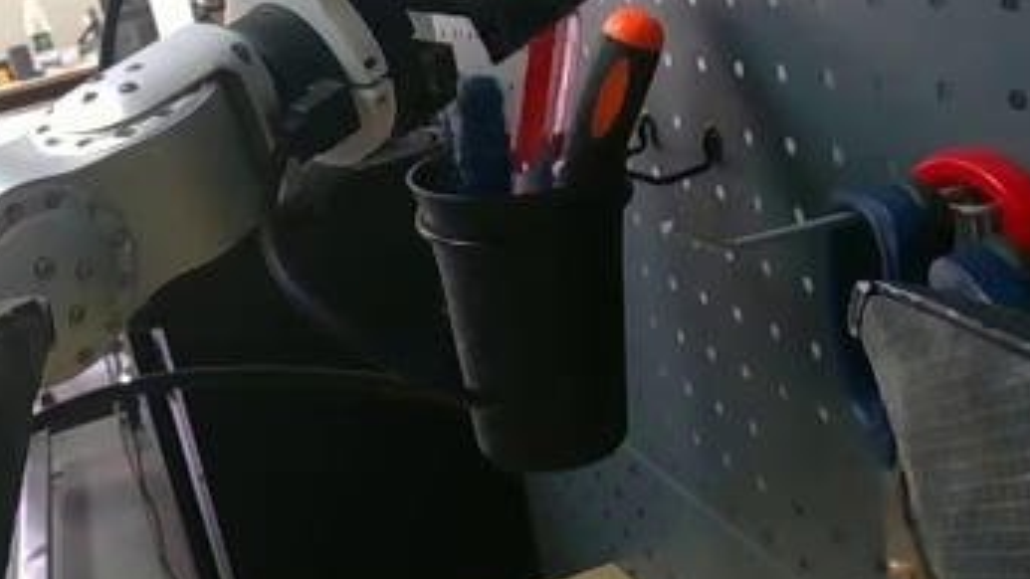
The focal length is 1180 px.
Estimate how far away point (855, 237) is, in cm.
34.0
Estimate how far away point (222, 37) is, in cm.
34.3
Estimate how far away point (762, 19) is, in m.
0.362
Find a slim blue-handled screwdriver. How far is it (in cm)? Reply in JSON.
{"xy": [479, 129], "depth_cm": 40.5}
